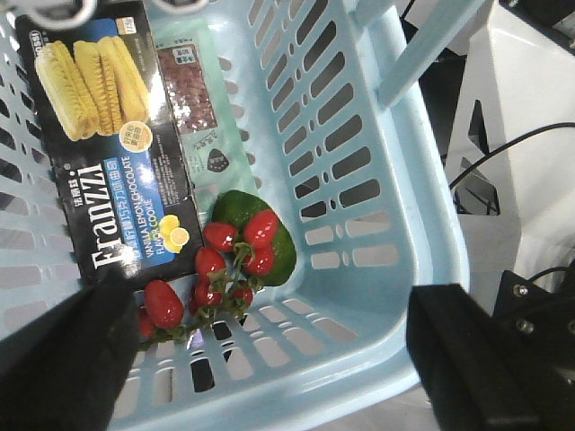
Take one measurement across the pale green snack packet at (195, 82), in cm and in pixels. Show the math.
Actual span ≈ 14.8 cm
Endpoints: (180, 22), (224, 191)
Span in the image = √((224 − 180)² + (191 − 22)²) = 175 px
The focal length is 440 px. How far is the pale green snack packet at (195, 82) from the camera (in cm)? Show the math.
Depth = focal length × actual span / span in the image = 440 × 14.8 / 175 = 37.2 cm
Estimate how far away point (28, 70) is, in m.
0.31
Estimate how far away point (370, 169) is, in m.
0.24
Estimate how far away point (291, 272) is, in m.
0.36
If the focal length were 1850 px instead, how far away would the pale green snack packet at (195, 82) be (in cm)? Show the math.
Depth = focal length × actual span / span in the image = 1850 × 14.8 / 175 = 156.5 cm
